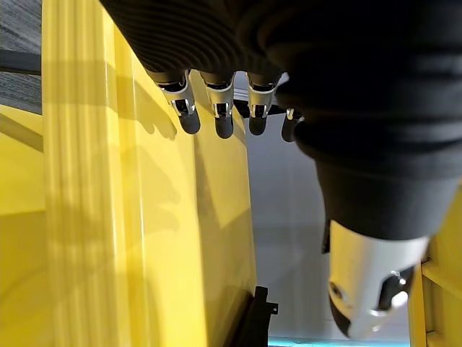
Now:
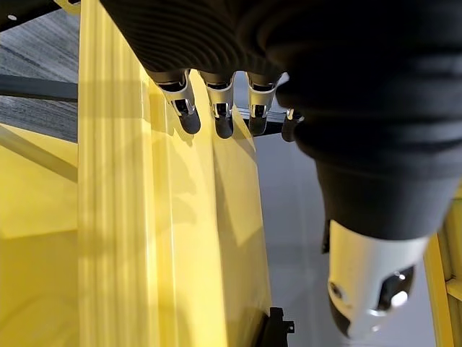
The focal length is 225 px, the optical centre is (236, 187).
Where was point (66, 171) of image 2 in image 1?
hidden
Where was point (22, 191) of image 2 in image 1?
[3, 169]
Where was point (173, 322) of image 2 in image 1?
[147, 303]
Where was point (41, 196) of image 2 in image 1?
[23, 175]
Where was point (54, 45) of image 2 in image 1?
[34, 13]
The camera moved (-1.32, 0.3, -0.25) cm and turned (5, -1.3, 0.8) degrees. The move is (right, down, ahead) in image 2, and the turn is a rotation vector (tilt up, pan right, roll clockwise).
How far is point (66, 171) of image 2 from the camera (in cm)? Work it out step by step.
Same point in image 1: hidden, so can't triangulate
Depth by eye: about 47.0 cm
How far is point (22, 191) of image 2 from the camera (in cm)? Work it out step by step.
Same point in image 1: (3, 169)
Lens distortion: small
Without the rotation = (3, 169) rotated by (-5, 1.3, -0.8) degrees = (14, 192)
Shift in x = 14 - 22 = -8 px, too small to triangulate
Depth by eye: about 38.4 cm
